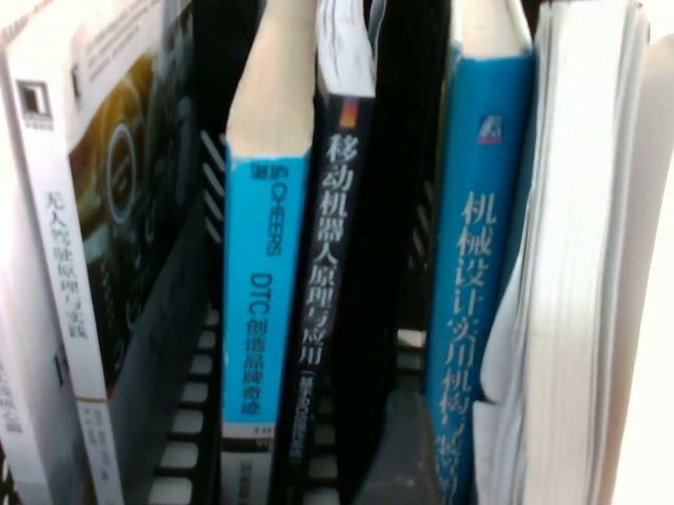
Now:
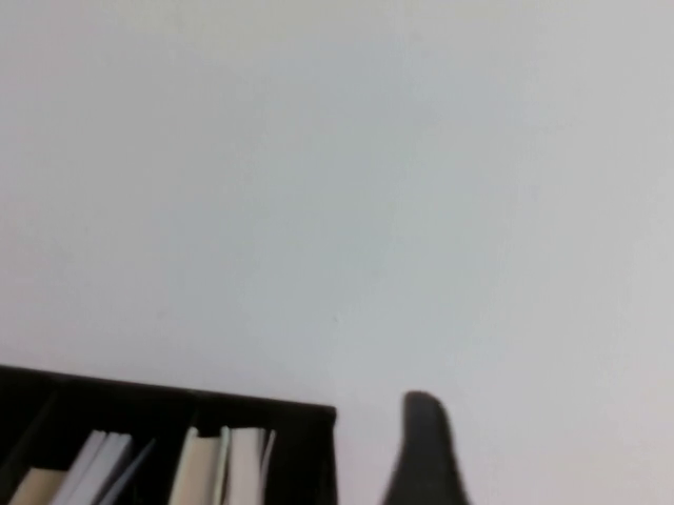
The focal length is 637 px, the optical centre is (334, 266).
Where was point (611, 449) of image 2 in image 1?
out of view
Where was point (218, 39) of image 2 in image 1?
out of view
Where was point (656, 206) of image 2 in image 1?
out of view
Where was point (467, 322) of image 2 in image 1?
out of view
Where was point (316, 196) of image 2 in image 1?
out of view
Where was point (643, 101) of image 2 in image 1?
out of view
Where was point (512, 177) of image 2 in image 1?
out of view
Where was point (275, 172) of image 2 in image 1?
out of view
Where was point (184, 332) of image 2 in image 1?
out of view
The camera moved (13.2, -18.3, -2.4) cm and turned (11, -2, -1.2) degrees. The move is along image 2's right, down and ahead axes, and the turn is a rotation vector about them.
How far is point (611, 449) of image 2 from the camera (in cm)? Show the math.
Match in image 1: out of view, so can't triangulate
Depth by eye ≈ 40.7 cm
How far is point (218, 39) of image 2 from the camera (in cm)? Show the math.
Match in image 1: out of view, so can't triangulate
Depth by eye ≈ 32.7 cm
